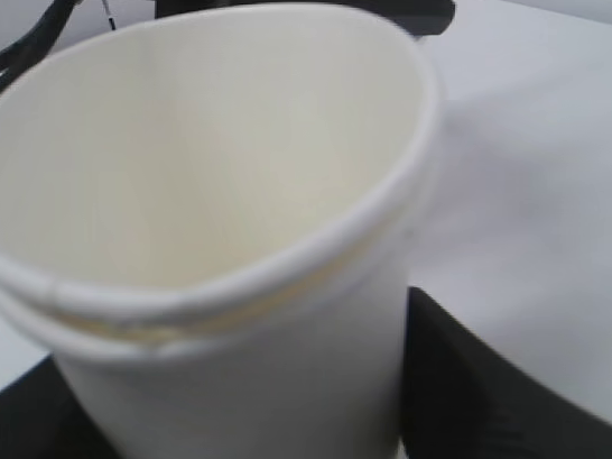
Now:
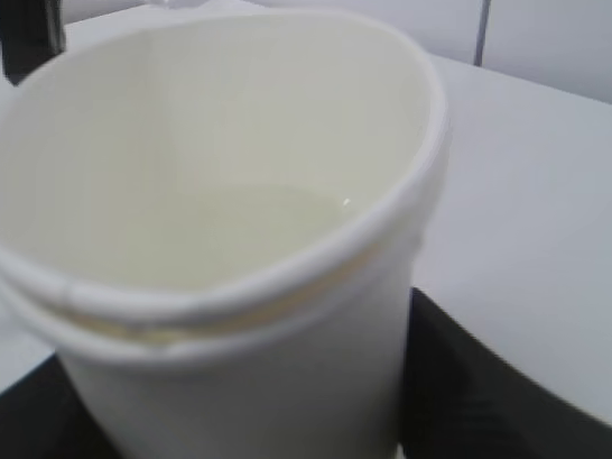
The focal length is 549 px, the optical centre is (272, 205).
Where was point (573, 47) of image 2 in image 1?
out of view
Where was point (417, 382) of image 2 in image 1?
on the gripper
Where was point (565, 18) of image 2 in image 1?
out of view
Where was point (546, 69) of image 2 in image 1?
out of view
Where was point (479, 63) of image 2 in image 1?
out of view
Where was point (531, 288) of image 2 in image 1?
out of view
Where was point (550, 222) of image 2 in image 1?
out of view
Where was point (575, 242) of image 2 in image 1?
out of view
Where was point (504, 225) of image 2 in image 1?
out of view
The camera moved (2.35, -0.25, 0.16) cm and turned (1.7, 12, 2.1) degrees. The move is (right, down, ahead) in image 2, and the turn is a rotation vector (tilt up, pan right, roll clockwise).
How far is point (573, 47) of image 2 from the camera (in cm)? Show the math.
Match in image 1: out of view, so can't triangulate
Depth ≈ 37.6 cm
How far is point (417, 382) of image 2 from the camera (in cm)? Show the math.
Match in image 1: it moves with the camera, so can't triangulate
Depth ≈ 9.8 cm
